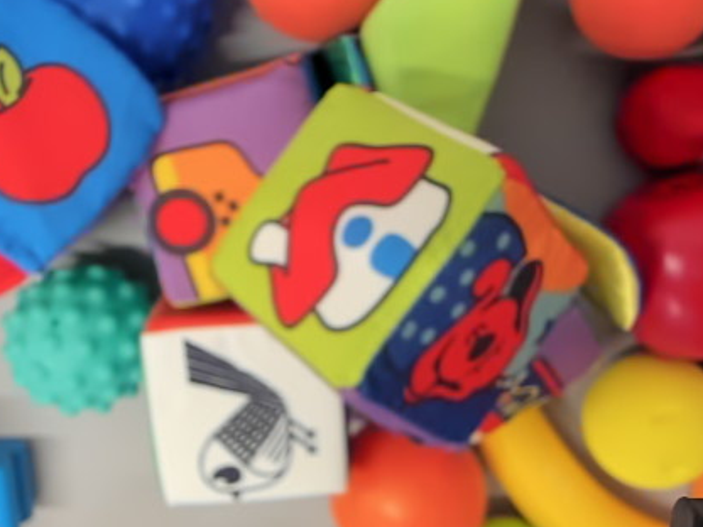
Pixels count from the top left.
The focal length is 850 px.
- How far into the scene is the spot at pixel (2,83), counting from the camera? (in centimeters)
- 29.0 centimeters, roughly.
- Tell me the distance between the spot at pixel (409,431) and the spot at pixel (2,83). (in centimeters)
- roughly 17.8 centimeters
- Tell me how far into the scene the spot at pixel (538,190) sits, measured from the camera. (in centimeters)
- 39.9 centimeters.
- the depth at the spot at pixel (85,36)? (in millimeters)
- I'd say 299 millimeters.
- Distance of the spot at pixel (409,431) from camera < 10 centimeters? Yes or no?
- No.
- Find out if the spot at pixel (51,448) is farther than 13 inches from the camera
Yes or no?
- Yes.
